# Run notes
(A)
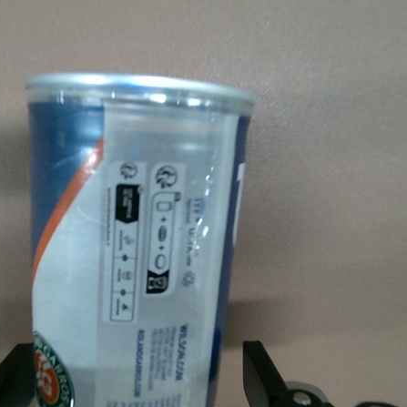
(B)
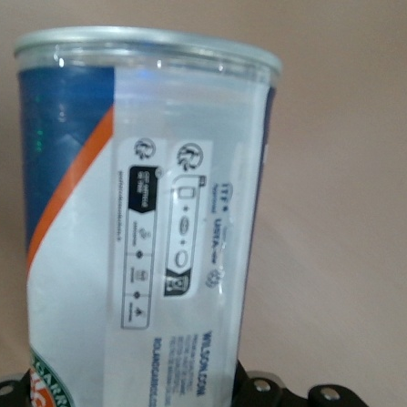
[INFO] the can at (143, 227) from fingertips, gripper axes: right by 1 cm / up by 7 cm / back by 7 cm
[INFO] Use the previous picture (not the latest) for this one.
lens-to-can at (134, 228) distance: 9 cm
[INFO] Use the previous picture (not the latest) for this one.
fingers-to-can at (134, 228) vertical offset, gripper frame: up by 7 cm
